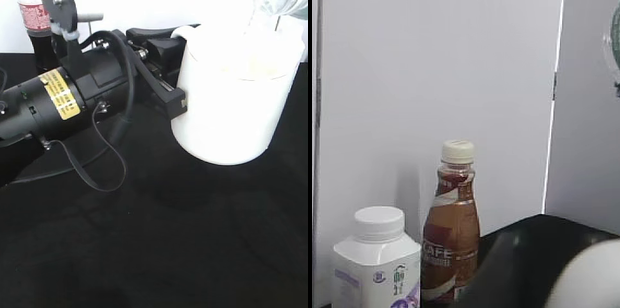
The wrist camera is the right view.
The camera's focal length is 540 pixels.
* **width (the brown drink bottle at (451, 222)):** 2 inches
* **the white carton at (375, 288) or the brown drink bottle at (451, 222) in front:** the white carton
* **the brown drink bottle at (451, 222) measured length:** 6 inches
